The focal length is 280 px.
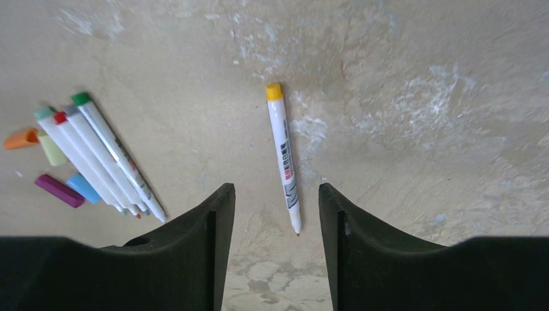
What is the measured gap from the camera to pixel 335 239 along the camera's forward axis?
0.349ft

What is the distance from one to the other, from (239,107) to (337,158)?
0.08 meters

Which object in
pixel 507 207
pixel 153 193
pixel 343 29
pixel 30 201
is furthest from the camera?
pixel 30 201

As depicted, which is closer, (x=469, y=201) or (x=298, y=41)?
(x=298, y=41)

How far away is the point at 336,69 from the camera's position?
16.2 centimetres

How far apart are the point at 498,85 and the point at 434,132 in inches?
1.59

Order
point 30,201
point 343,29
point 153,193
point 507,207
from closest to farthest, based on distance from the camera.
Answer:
1. point 343,29
2. point 507,207
3. point 153,193
4. point 30,201

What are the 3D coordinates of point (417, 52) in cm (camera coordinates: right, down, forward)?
(7.5, -5.8, 15.0)

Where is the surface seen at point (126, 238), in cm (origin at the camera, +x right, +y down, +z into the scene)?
(-16.4, 8.5, 29.7)

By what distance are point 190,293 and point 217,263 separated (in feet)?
0.10

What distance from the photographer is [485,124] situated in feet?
0.55

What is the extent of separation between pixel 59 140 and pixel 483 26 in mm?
288

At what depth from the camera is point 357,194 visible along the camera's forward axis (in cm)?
21.2

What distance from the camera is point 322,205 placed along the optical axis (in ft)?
0.44

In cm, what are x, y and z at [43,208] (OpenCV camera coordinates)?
(-24.8, 5.1, 29.0)

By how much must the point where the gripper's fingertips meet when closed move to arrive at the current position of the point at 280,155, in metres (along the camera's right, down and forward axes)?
(0.002, -0.019, 0.042)

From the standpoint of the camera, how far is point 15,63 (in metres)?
0.19

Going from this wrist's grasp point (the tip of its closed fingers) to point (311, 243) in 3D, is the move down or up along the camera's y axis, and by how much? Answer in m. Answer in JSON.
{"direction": "down", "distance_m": 0.061}

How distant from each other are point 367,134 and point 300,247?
0.424 ft

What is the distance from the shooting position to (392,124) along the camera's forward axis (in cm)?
17.6

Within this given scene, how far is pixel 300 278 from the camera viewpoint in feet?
0.94

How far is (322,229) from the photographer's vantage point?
13.7 cm

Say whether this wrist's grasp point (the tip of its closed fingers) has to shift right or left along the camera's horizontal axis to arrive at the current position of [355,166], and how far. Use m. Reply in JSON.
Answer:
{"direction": "right", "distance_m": 0.055}

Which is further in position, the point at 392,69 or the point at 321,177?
the point at 321,177

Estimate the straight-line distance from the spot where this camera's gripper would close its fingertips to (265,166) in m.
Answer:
0.06

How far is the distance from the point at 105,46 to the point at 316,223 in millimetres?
200
